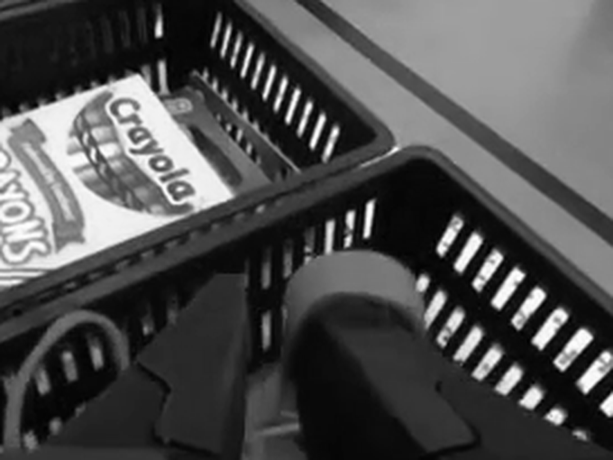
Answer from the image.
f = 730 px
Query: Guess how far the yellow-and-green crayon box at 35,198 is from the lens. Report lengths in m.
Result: 0.200m, roughly.
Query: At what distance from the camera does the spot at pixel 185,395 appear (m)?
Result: Around 0.067m.
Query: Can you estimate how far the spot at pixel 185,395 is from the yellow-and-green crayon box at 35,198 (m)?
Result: roughly 0.150m
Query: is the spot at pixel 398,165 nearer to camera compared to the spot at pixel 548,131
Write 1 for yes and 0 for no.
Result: 1
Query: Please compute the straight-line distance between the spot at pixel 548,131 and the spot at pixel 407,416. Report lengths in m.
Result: My estimate is 1.931m.
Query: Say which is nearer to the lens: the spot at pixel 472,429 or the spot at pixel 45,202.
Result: The spot at pixel 472,429 is the nearer one.
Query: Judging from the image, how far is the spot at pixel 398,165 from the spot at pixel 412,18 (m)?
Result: About 2.073m apart.
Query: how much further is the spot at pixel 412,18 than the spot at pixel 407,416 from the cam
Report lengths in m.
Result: I'd say 2.097m.
